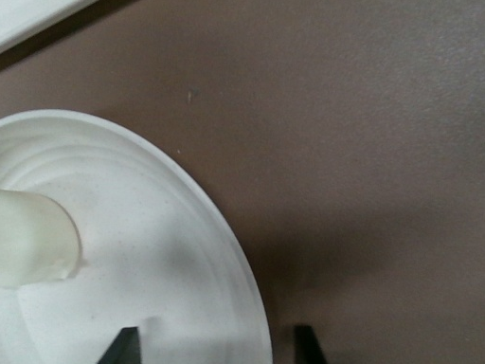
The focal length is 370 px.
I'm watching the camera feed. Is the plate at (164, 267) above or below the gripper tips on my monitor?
above
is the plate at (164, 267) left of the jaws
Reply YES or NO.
YES
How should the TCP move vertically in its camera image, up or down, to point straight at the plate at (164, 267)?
up
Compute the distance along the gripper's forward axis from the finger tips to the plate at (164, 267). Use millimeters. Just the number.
8
